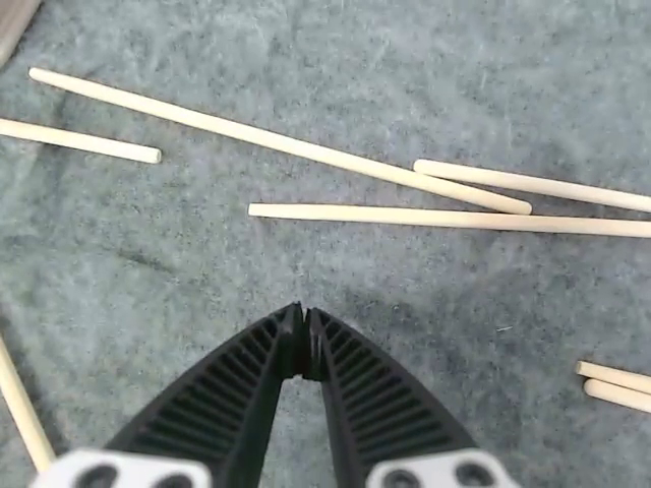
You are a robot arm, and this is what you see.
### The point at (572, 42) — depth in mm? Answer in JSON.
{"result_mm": 188}

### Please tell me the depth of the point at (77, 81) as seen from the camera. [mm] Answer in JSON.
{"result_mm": 183}

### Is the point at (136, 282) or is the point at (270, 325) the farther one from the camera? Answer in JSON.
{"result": "point at (136, 282)"}

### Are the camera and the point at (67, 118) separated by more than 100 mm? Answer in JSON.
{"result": true}

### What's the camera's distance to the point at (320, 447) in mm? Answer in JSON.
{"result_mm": 146}

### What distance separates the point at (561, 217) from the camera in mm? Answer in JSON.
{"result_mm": 167}

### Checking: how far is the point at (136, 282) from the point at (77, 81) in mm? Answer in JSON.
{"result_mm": 86}

